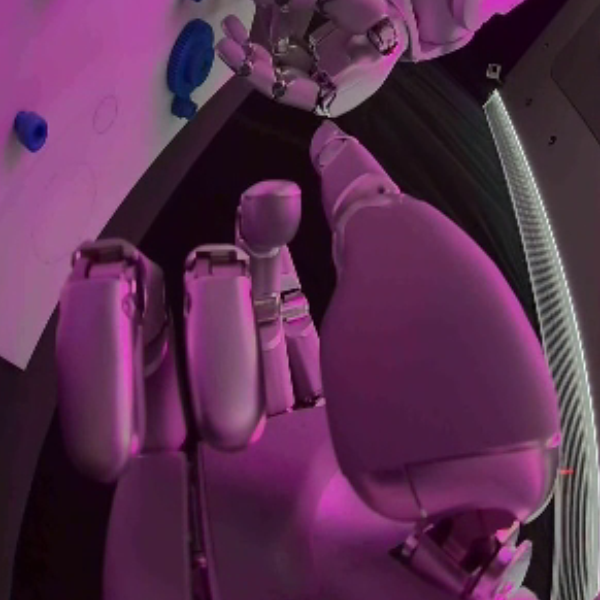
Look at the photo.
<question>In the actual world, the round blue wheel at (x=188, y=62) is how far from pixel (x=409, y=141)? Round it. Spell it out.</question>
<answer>one hundred twenty-eight centimetres</answer>
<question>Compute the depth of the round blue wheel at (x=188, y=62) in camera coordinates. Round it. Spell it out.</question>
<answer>twenty centimetres</answer>
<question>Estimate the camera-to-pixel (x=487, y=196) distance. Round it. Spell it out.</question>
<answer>one hundred fifty centimetres</answer>
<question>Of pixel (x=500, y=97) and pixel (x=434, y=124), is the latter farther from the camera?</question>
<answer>nope</answer>
